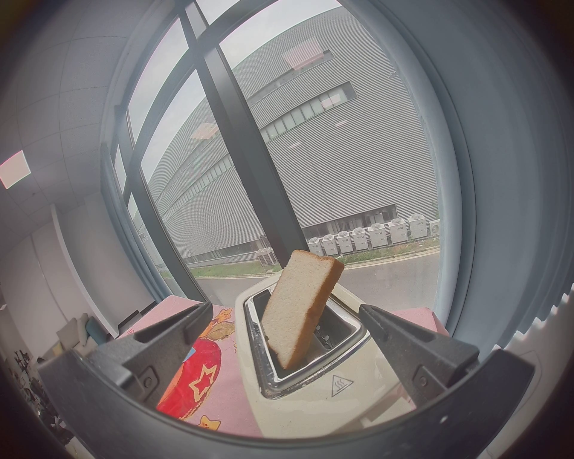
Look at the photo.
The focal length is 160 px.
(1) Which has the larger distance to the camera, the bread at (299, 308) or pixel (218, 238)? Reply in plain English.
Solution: Of the pair the bread at (299, 308) and pixel (218, 238), the one farther out is pixel (218, 238).
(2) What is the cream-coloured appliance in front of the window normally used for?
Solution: It is normally used for browning food with heat.
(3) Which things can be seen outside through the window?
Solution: A large grey building, a row of whitish box-shaped units, a strip of grass and a paved road can be seen.
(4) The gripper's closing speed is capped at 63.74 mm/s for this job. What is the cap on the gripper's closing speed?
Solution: The closing speed is capped at 63.74 mm/s.
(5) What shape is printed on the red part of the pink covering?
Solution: A star shape is printed on the red part.
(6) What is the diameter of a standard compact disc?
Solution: A standard compact disc is 12 centimetres in diameter.
